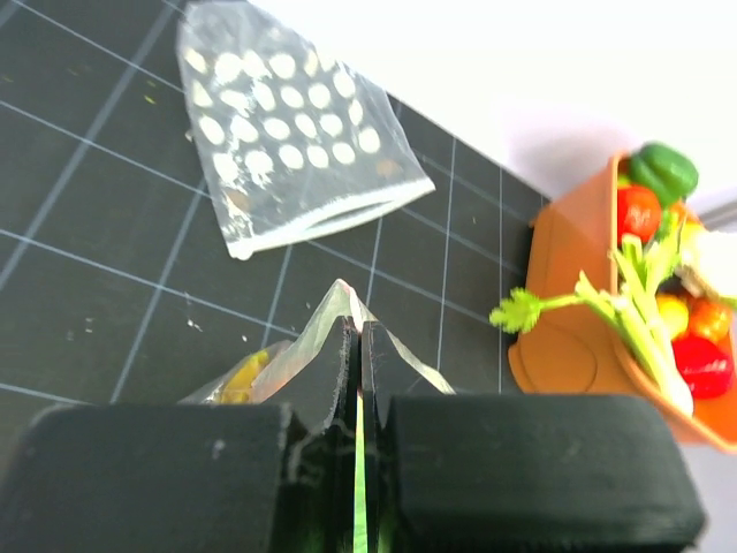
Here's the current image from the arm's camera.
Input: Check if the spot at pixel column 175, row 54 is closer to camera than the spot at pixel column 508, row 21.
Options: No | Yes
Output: Yes
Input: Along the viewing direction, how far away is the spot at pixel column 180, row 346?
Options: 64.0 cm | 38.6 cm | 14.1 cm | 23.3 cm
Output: 38.6 cm
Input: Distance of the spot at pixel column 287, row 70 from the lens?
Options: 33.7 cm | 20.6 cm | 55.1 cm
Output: 55.1 cm
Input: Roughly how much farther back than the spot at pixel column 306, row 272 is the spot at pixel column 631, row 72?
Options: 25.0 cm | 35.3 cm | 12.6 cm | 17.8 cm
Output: 12.6 cm
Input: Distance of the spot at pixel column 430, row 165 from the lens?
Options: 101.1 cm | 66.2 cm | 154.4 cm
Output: 66.2 cm
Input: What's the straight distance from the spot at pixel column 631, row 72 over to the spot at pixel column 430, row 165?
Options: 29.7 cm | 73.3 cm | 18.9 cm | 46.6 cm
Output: 29.7 cm
